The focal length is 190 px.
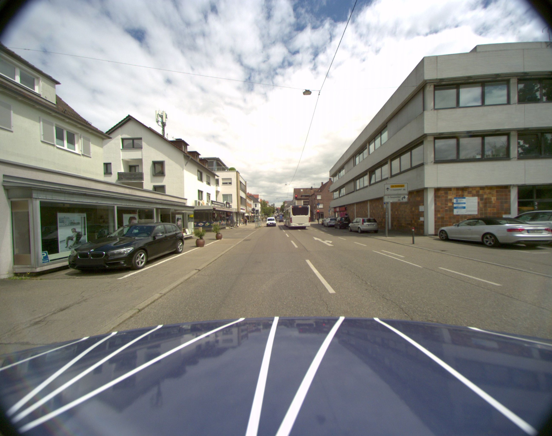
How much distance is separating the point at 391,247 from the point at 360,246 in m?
1.62

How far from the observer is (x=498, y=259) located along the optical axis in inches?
280

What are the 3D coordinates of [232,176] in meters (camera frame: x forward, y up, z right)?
(37.96, 8.58, -8.76)

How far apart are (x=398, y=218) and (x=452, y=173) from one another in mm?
5564

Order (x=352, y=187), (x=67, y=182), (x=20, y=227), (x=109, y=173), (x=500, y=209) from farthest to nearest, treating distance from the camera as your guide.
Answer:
(x=352, y=187) → (x=109, y=173) → (x=500, y=209) → (x=67, y=182) → (x=20, y=227)

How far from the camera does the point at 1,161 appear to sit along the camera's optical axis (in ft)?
30.3

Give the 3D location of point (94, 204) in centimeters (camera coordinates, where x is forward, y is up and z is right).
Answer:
(692, 54, -653)

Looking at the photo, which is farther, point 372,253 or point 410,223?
point 410,223

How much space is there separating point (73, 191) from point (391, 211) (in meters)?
22.0

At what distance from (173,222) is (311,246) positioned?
11.2 m

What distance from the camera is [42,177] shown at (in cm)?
597

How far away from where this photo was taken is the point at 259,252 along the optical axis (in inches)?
385

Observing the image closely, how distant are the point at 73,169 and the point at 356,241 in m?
19.3

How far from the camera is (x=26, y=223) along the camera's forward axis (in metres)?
5.14

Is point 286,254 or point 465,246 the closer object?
point 286,254

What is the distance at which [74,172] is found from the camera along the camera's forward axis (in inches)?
495

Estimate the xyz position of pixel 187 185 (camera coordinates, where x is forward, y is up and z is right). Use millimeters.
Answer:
(22087, 3996, -10257)

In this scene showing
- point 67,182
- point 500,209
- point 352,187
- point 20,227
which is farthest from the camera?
point 352,187

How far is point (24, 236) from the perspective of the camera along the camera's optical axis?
548 cm

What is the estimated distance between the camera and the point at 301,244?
1188 cm

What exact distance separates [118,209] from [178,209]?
492 cm

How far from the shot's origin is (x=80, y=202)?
642cm
